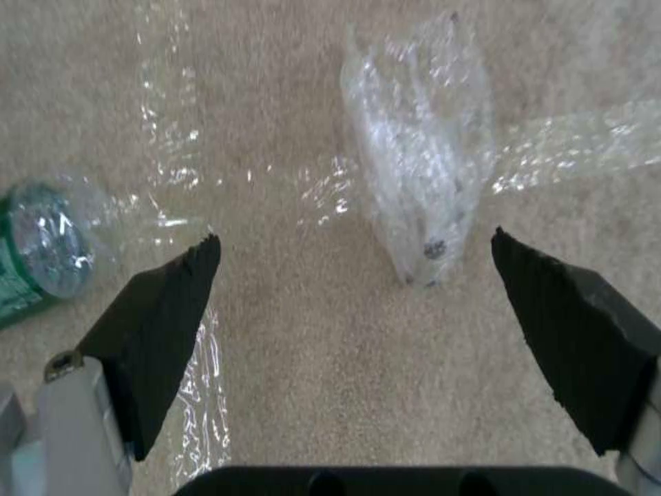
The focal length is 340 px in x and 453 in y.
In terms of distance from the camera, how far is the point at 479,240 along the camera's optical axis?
25.5cm

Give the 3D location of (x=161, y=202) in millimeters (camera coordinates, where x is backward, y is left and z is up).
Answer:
(-246, 124, 26)

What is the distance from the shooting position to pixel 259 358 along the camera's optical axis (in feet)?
0.78

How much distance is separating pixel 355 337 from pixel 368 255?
0.149 ft

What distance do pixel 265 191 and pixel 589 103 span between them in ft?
0.88

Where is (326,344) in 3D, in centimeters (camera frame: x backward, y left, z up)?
(-24.0, 0.3, -5.0)

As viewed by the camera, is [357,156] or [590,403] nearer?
[590,403]

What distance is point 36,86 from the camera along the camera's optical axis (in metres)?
0.25

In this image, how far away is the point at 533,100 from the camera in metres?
0.27

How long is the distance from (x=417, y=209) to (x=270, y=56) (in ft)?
0.48

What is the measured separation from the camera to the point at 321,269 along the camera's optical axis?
247mm

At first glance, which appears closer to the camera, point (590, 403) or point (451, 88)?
point (590, 403)

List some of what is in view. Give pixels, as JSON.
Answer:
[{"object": "crumpled clear wrapper", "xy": [421, 144]}]

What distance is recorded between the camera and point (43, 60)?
0.25 meters

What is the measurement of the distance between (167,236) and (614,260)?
0.34 m

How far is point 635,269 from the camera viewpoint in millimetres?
259

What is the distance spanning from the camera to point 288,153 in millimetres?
256
